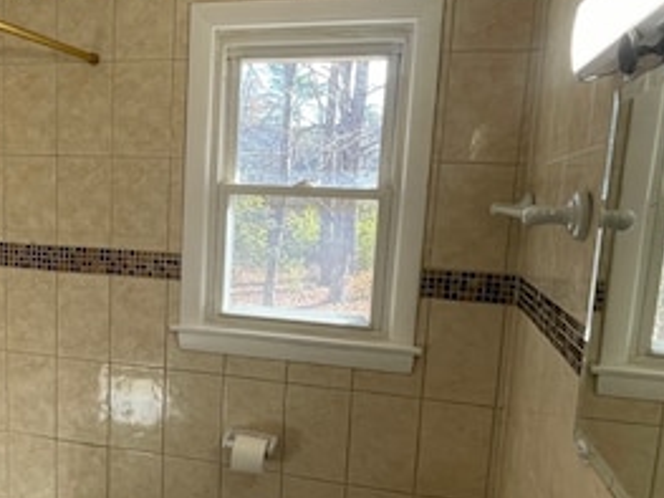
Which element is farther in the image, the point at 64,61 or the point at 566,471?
the point at 64,61

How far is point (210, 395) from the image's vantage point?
220 cm

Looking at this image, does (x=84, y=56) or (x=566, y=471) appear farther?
(x=84, y=56)

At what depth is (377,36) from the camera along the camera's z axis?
2127 mm

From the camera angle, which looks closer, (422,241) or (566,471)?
(566,471)

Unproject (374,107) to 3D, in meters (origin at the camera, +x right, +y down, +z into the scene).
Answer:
(0.11, -0.45, 2.16)

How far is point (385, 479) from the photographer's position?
2.17m

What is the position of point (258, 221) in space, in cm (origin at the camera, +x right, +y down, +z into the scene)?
(-27, -9, 222)

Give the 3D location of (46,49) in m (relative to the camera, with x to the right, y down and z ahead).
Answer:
(-1.01, -0.70, 2.15)

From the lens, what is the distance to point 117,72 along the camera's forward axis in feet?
7.02

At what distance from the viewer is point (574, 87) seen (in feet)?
5.07

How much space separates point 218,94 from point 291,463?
4.19ft

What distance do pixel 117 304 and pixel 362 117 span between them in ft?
3.46

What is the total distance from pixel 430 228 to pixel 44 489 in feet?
5.65

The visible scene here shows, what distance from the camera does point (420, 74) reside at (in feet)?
6.77

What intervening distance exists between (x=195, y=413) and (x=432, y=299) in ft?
2.94

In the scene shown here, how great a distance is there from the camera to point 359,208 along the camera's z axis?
85.5 inches

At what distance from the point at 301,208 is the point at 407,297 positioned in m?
0.45

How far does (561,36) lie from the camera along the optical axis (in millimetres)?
1747

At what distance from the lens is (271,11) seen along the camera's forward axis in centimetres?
208

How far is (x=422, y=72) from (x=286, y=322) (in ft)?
2.93
